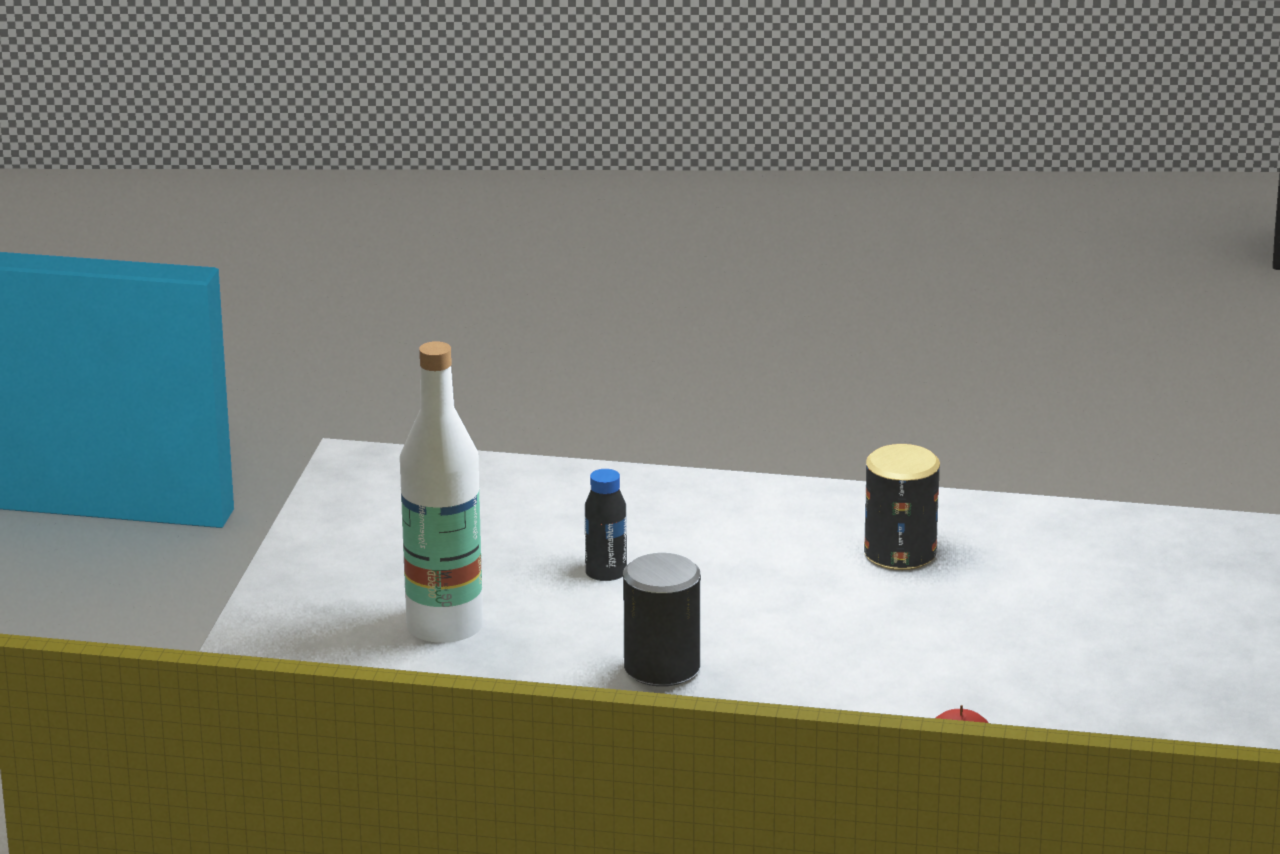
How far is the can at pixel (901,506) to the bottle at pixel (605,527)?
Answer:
It's about 0.30 m.
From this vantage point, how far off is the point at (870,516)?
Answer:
Around 3.58 m.
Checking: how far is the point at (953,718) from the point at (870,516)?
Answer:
Best guess: 0.40 m.
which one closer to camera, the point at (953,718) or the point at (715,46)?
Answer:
The point at (953,718) is the nearer one.
